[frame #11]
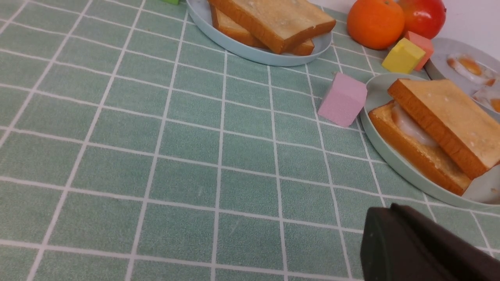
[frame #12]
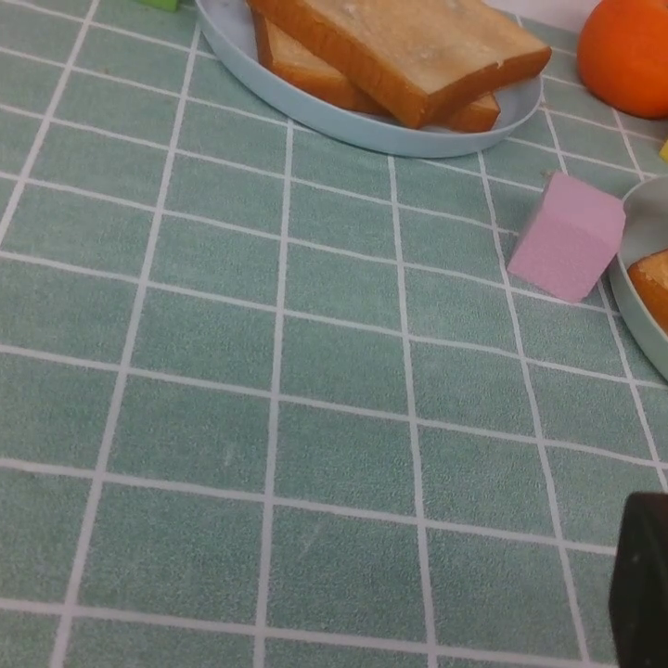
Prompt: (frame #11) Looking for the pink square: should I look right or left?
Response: right

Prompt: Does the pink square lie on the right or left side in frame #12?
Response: right

